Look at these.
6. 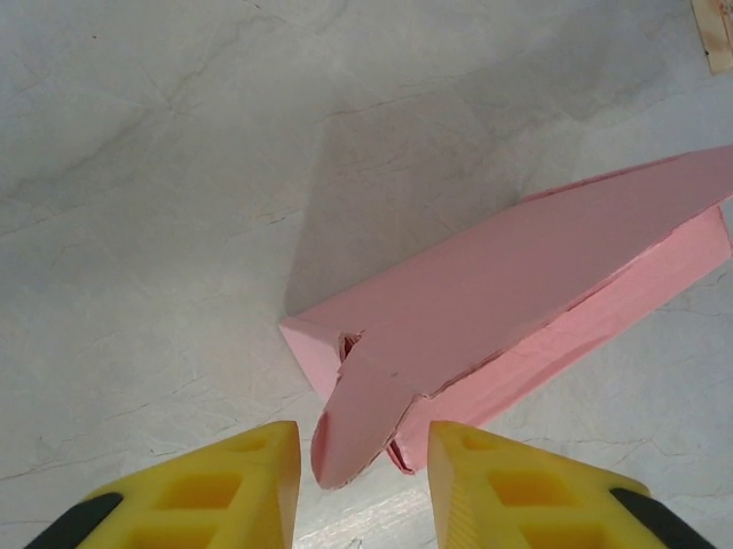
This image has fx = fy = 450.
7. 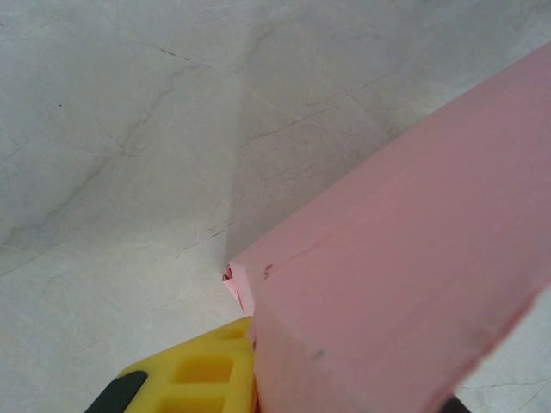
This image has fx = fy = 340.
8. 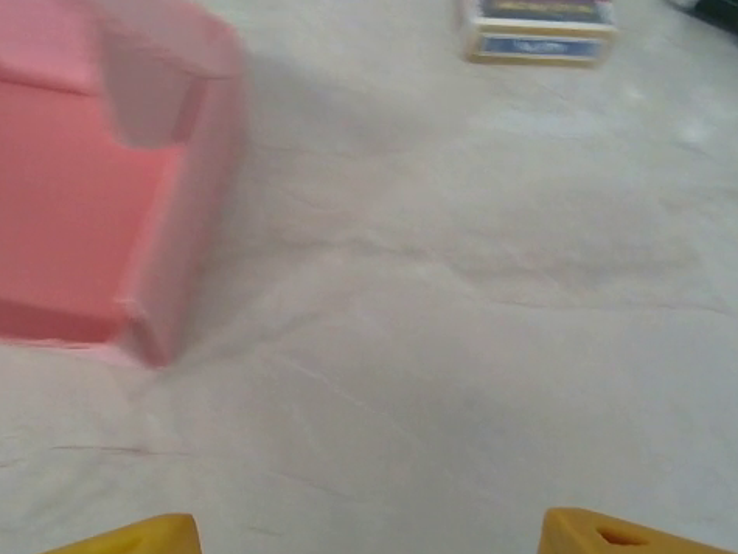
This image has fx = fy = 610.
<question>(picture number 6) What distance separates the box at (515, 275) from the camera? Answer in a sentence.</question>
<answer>The z-distance from the camera to the box at (515, 275) is 4.8 in.</answer>
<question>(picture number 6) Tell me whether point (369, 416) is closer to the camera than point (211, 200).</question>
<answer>yes</answer>
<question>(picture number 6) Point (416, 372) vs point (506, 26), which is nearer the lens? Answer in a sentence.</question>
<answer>Of point (506, 26) and point (416, 372), the one nearer the lens is point (416, 372).</answer>
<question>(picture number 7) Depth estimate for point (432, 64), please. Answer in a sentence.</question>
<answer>From where the picture was taken, point (432, 64) is about 9.7 in away.</answer>
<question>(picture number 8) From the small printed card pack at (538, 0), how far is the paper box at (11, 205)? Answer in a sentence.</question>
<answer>The distance from the small printed card pack at (538, 0) to the paper box at (11, 205) is 8.5 in.</answer>
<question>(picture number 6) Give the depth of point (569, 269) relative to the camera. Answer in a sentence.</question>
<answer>Along the camera's viewing axis, point (569, 269) is 4.3 in out.</answer>
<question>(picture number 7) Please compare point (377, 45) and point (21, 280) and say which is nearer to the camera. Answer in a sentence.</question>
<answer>Between point (377, 45) and point (21, 280), the lens is nearest to point (21, 280).</answer>
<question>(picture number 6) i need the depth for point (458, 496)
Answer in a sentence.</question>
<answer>Measured from the camera, point (458, 496) is 2.7 in away.</answer>
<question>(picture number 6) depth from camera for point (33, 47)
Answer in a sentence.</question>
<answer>From the lens, point (33, 47) is about 7.7 in away.</answer>
